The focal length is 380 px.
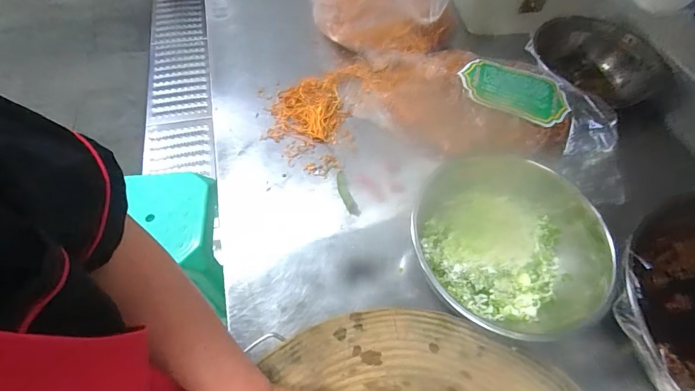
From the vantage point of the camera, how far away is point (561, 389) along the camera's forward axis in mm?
383

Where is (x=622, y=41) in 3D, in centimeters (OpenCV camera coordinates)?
(51.5, -29.0, 71.2)

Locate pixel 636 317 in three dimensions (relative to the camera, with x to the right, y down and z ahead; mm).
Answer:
(332, 140, 437)

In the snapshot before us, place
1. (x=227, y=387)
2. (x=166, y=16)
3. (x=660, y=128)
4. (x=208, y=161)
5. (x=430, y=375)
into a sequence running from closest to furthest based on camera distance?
(x=227, y=387) < (x=430, y=375) < (x=660, y=128) < (x=208, y=161) < (x=166, y=16)

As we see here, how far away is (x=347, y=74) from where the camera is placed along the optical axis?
733 millimetres

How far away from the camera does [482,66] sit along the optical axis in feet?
2.006

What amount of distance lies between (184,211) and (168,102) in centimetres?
109.5

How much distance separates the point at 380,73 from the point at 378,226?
1.035ft

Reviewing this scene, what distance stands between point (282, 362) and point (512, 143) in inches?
18.51

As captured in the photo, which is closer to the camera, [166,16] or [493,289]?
[493,289]

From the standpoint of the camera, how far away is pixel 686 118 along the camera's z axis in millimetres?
639

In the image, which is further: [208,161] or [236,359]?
[208,161]

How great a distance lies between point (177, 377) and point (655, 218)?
628 millimetres

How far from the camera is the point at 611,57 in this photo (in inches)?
28.73

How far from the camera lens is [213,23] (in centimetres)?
94.7

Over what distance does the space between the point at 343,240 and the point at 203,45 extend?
1957 mm

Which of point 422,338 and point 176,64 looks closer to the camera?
point 422,338

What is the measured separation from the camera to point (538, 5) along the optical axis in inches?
30.04

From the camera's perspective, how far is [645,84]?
0.710 meters

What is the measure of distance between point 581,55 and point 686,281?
46.1 centimetres

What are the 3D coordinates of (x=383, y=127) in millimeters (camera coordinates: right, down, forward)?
(64, -121, 676)

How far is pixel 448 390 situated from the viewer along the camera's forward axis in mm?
386

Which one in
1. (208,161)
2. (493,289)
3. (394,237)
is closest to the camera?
(493,289)
